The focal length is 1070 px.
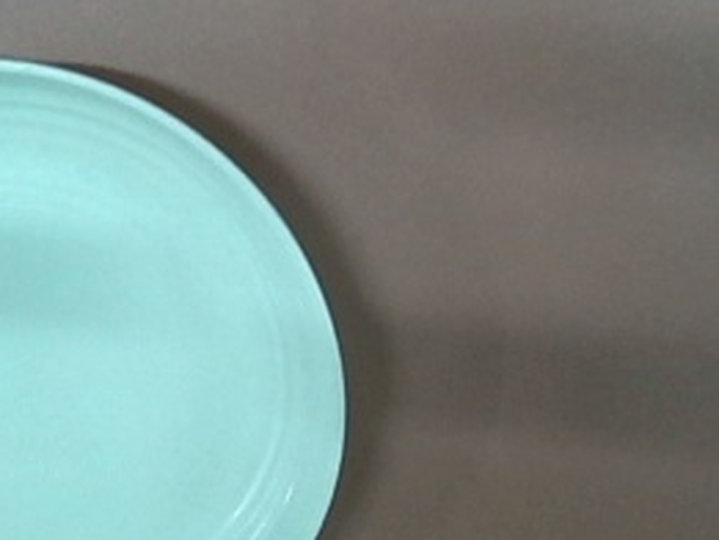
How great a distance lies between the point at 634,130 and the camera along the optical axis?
313mm

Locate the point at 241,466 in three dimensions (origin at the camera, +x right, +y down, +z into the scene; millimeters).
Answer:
(-37, 61, 334)

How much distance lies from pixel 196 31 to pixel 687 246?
0.159 meters

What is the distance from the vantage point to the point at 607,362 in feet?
1.091

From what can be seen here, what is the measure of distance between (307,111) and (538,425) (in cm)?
12.2

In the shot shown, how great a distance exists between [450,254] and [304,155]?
5.3 cm

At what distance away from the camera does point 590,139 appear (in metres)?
0.313

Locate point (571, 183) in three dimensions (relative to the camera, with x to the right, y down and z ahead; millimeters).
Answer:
(62, -26, 317)

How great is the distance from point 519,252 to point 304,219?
6.5 centimetres

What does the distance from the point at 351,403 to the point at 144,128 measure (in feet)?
0.352

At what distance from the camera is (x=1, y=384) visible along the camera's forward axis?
33.1 cm

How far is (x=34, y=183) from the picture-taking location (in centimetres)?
31.3

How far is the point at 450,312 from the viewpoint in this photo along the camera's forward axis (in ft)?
1.077

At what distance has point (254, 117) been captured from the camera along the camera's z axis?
312 millimetres

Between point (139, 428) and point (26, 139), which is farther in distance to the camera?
point (139, 428)

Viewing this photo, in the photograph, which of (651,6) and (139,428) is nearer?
(651,6)

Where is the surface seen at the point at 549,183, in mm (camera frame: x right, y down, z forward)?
(56, -26, 317)

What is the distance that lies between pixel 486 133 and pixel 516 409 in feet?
0.287

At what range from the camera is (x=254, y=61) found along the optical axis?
1.010 ft

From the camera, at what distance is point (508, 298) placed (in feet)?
1.073
